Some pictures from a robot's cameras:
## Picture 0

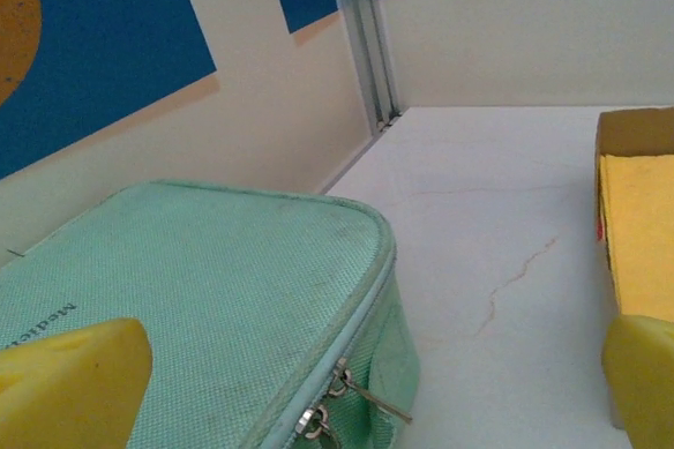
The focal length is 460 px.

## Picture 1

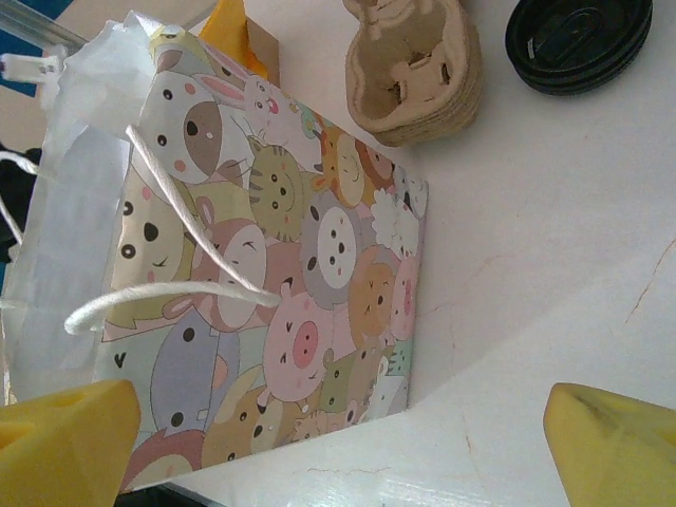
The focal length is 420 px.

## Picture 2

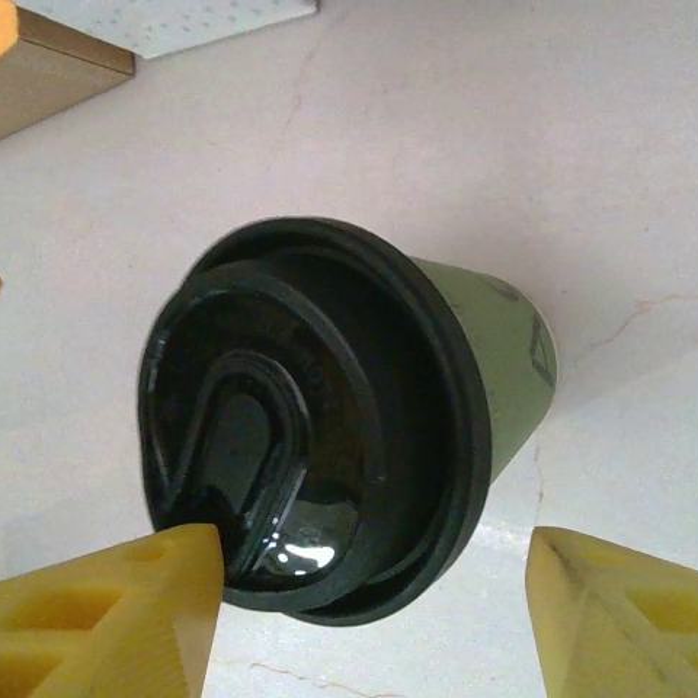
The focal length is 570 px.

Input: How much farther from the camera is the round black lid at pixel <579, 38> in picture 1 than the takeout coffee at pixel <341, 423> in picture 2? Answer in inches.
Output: 7.7 in
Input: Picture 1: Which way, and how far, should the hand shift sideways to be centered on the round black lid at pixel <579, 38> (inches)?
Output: right 6.8 in
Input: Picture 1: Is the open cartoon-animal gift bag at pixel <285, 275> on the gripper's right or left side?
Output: left
